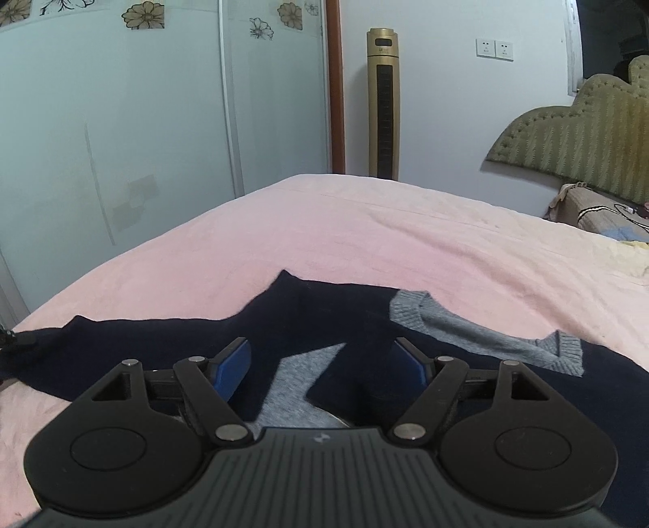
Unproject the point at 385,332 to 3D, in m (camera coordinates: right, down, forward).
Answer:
(0.053, 0.050, 0.254)

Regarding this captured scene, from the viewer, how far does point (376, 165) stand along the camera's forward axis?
4.056 ft

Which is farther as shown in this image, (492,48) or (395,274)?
(492,48)

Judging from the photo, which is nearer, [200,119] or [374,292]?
[374,292]

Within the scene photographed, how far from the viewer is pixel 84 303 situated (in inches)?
12.38

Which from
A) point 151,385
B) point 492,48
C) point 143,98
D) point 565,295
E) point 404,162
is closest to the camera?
point 151,385

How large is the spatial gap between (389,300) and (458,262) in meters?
0.139

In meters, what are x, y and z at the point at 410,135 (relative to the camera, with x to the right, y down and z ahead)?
(0.412, -0.648, 1.293)

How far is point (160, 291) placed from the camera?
0.340 m

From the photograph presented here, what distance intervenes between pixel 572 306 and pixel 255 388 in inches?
14.38

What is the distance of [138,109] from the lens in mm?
557

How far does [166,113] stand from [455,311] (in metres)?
0.787

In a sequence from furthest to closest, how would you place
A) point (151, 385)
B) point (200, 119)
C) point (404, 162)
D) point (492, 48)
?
point (404, 162) → point (492, 48) → point (200, 119) → point (151, 385)

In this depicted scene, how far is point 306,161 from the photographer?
4.323 feet

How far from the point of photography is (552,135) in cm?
93.0

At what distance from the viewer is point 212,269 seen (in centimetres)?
38.2

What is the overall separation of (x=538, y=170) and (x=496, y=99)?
363 millimetres

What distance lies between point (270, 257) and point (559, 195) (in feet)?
4.056

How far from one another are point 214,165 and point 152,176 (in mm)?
225

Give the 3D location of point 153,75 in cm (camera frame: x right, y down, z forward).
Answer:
(-42.6, -49.6, 55.4)

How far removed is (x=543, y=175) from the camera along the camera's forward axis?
1.058 m

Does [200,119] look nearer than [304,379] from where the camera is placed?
No

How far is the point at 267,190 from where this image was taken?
660 mm
